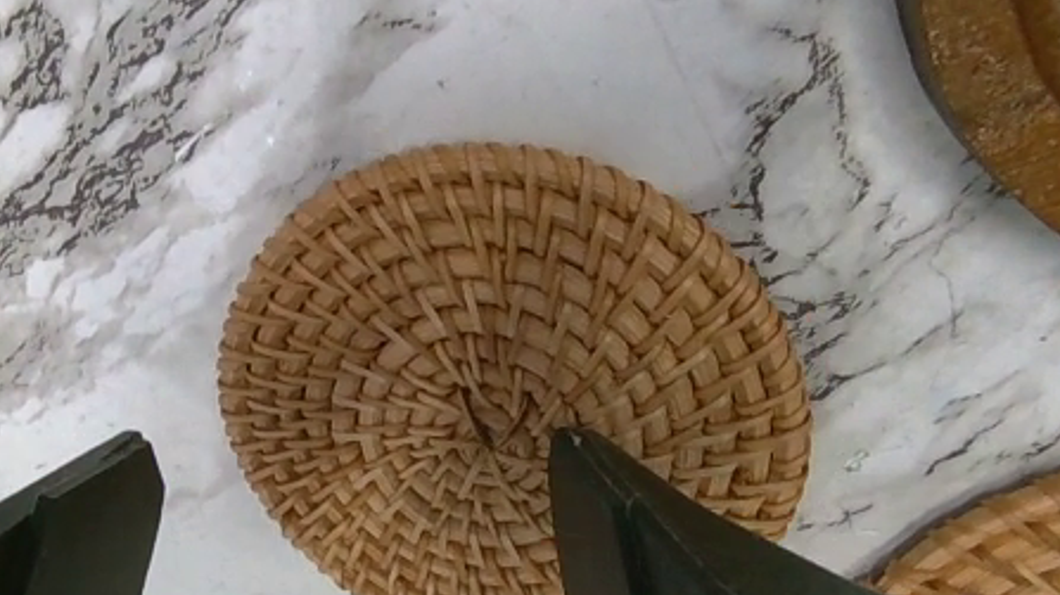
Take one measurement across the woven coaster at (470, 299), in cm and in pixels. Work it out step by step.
Physical span ~ 8.8 cm
Edges: (274, 516), (735, 257)
Span in the image = sqrt((735 - 274)**2 + (516 - 257)**2) = 529 px
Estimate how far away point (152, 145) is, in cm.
15.2
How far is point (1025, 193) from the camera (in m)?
0.11
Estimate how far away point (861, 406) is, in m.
0.14
